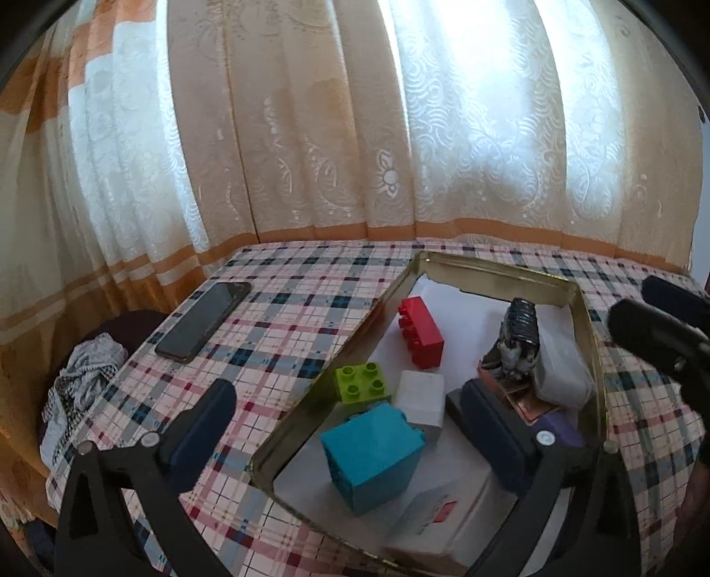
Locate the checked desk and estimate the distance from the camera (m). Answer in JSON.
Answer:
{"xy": [284, 320], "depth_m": 0.312}

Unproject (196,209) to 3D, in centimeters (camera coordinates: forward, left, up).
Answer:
(46.5, 30.4, 19.0)

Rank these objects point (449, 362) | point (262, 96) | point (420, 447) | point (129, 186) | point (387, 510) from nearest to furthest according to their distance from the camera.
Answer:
point (420, 447), point (387, 510), point (449, 362), point (262, 96), point (129, 186)

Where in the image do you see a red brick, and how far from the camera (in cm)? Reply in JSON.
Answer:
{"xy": [420, 331], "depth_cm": 21.6}

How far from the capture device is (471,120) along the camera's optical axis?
1.069 ft

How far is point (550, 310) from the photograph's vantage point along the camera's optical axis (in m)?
0.24

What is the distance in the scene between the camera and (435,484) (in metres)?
0.14

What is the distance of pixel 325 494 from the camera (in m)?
0.14

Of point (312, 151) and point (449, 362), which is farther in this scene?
point (312, 151)

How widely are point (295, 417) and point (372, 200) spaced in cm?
37.5

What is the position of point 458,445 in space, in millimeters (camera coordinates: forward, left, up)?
(158, -77, -98)

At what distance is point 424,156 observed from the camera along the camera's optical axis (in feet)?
1.16

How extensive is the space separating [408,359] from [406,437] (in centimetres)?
12.6

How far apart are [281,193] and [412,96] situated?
0.925ft

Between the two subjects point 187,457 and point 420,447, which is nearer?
point 187,457

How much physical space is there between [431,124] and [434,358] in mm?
324

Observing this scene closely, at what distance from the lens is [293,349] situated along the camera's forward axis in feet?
0.89

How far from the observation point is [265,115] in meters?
0.36

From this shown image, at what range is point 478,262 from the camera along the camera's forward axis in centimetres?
27.9
